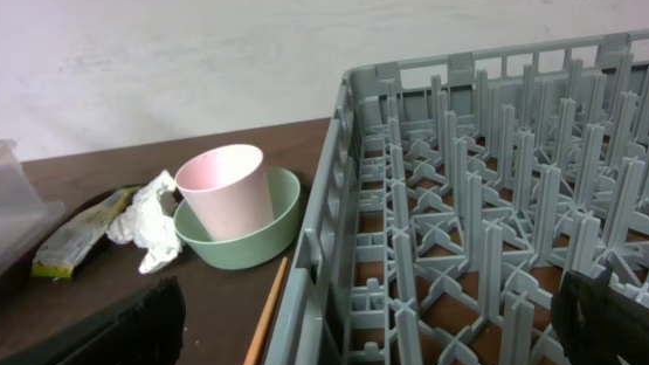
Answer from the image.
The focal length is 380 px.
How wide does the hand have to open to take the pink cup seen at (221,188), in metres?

Roughly 0.065 m

